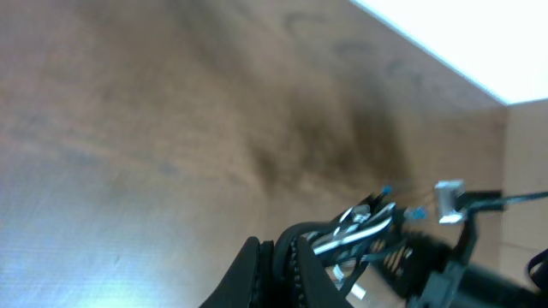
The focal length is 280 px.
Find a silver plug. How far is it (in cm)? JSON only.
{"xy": [449, 198], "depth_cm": 26.7}
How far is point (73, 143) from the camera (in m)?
0.275
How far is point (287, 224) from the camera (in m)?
0.408
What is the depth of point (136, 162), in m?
0.304
